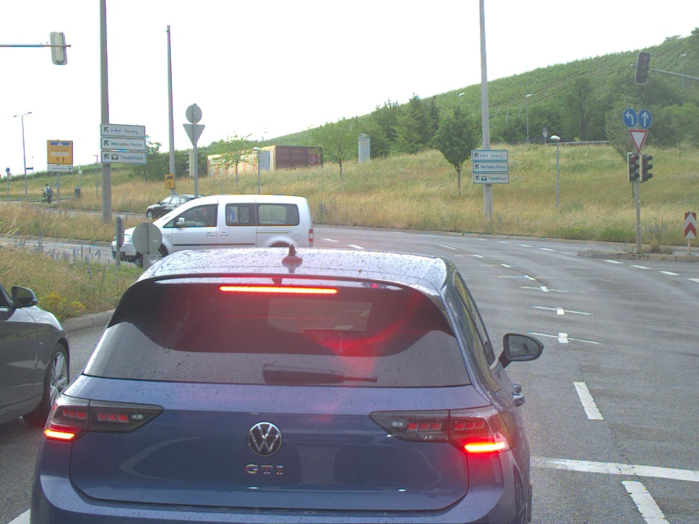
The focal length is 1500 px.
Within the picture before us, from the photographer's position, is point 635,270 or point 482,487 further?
point 635,270

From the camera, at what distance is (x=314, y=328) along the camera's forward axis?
4.93 metres

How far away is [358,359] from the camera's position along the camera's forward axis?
484cm

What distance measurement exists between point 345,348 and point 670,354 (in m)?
14.4

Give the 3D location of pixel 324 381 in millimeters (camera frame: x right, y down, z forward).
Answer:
(-80, 385, 4850)

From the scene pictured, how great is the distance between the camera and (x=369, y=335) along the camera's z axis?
4847 millimetres

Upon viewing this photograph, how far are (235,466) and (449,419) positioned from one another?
0.69 m

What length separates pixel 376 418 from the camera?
4.73 meters

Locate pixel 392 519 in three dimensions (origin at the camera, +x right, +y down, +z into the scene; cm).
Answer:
(14, 80, 471)

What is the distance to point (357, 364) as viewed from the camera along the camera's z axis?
480 centimetres

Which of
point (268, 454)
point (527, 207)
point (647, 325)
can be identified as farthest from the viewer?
point (527, 207)

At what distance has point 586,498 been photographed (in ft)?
29.2

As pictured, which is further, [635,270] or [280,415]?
[635,270]

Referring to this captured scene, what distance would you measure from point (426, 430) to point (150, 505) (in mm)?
903

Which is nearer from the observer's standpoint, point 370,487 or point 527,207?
point 370,487

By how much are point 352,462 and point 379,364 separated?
33 centimetres

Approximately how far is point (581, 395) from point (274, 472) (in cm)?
1010

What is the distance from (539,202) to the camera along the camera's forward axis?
78.3 meters

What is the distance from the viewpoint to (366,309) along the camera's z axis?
5017 millimetres

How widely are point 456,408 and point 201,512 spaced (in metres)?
0.87

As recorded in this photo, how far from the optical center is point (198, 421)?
15.7 feet

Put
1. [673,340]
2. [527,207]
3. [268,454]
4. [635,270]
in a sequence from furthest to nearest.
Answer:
[527,207]
[635,270]
[673,340]
[268,454]

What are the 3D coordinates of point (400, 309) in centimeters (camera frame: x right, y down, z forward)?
(17, 16, 499)
